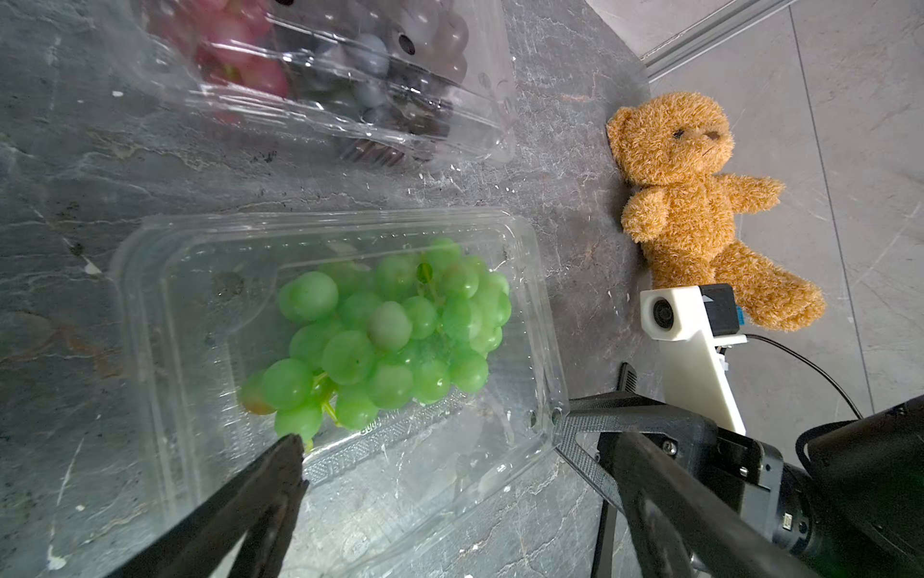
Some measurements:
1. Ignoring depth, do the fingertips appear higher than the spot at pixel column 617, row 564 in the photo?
yes
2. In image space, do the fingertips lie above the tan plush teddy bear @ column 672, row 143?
no
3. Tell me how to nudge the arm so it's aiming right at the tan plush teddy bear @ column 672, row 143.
24.5 cm right; 4.8 cm up
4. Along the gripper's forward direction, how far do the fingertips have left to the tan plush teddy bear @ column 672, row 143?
33.7 cm
